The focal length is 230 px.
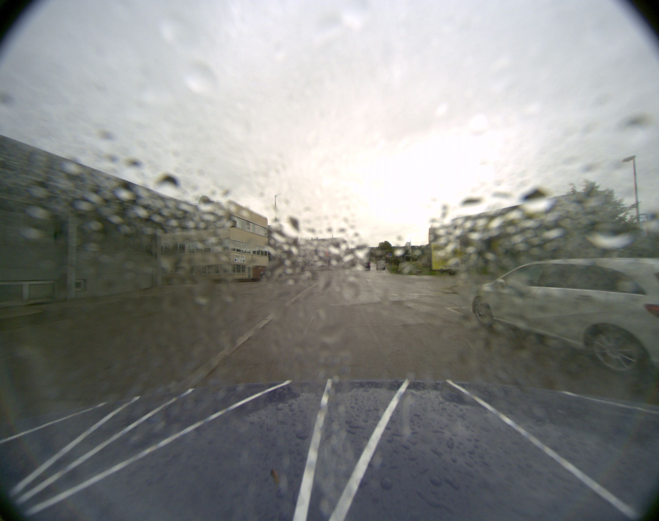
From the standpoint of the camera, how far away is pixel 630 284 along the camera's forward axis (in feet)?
10.1

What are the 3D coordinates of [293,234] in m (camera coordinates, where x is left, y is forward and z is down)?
(8.12, 49.62, -6.06)

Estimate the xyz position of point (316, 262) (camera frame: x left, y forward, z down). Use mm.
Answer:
(3397, 54234, -61)

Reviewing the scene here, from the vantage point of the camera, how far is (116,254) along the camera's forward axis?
13.6 m

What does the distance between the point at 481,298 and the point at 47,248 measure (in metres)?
18.0

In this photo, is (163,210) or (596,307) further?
(163,210)

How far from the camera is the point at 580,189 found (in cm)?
1348

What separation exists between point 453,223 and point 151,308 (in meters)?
42.3

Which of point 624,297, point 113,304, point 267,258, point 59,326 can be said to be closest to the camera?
point 624,297

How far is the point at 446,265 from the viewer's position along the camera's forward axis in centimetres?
2920

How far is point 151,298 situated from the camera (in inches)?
479

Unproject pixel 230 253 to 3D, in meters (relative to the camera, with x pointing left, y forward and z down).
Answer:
(12.45, 28.86, -1.17)

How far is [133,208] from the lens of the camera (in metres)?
14.7

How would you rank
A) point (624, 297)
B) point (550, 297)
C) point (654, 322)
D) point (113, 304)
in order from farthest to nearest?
point (113, 304), point (550, 297), point (624, 297), point (654, 322)

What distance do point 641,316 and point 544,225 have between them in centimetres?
3676

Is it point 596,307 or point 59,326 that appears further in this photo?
point 59,326

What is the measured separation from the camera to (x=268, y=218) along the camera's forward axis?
128 ft

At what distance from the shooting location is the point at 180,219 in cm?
1548

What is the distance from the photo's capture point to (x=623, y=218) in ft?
41.4

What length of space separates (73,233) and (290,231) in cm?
3721

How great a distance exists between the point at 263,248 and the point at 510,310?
37618 millimetres

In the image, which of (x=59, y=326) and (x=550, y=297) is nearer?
(x=550, y=297)

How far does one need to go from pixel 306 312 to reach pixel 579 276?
259 inches
